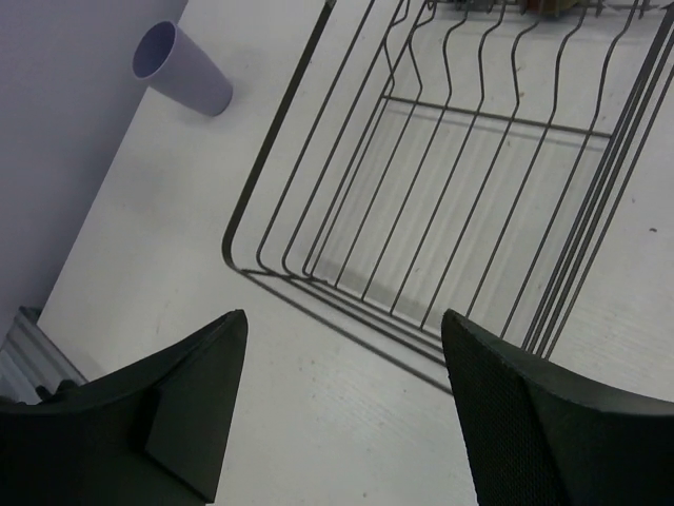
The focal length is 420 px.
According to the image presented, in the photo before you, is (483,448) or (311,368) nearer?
(483,448)

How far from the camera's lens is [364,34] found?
470 mm

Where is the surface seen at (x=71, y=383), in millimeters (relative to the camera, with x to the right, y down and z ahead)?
(-370, 166, 552)

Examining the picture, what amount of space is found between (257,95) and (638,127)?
416 millimetres

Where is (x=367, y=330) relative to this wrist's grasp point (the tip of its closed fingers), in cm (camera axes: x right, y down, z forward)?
(2.1, 4.7, 23.4)

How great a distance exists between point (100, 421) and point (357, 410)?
0.330 m

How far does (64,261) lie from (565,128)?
74.5 cm

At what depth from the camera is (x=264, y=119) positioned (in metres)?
0.513

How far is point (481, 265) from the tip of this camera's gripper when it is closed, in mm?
230

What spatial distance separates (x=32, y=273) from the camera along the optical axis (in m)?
0.653

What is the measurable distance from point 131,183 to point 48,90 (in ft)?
0.558

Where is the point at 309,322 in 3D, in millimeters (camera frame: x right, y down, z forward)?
(-36, 62, 415)

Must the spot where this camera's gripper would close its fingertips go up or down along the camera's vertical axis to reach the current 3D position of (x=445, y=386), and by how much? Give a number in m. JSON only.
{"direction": "down", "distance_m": 0.086}

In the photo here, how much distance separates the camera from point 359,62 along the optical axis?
0.463 meters

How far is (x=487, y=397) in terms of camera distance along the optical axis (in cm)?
10.0

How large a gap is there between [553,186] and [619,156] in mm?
51

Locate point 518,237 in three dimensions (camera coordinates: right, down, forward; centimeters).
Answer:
(14.2, -1.8, 33.9)

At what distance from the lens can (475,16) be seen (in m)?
0.406

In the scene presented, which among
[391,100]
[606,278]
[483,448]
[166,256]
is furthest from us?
[166,256]

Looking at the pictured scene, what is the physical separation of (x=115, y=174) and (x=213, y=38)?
0.256 m

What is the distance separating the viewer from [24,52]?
554 mm

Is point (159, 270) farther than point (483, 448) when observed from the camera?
Yes

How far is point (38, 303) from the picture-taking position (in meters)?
0.676

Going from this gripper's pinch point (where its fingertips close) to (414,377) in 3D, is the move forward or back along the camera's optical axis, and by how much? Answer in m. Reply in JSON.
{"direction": "forward", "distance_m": 0.203}

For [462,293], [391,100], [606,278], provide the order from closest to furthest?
[606,278] → [462,293] → [391,100]

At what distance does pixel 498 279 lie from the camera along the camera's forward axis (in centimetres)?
33.9

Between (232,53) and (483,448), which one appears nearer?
(483,448)
